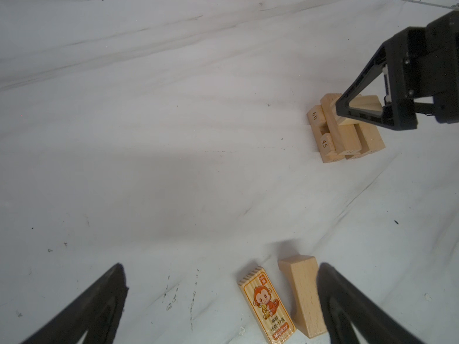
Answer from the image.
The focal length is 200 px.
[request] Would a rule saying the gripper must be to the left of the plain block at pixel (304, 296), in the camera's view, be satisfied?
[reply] Yes.
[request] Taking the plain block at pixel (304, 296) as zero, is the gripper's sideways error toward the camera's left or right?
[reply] Left.
